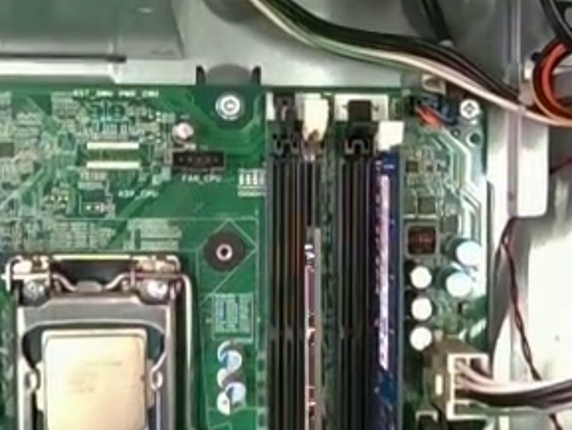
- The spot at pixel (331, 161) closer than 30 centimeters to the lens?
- Yes
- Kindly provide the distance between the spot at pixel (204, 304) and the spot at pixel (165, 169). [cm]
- 4.2 centimeters
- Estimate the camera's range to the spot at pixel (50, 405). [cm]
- 22.7 centimeters
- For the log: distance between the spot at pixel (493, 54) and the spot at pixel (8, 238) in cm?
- 16.0 centimeters
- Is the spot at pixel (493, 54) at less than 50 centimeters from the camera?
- Yes
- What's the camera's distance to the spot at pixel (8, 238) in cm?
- 22.9 centimeters
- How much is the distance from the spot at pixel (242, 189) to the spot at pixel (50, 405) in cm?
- 8.4 centimeters
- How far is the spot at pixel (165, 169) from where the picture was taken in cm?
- 23.3 centimeters
